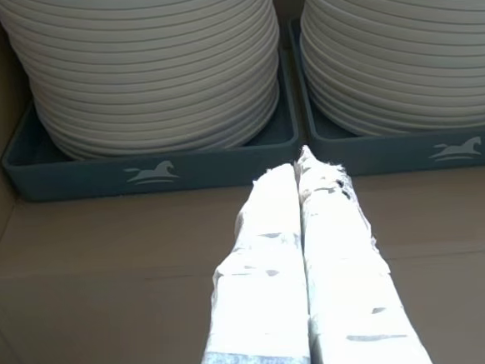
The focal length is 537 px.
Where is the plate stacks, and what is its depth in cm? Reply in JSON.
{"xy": [150, 31], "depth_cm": 37.7}
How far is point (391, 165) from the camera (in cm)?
44.0
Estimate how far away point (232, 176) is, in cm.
44.3
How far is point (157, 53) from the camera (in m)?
0.388
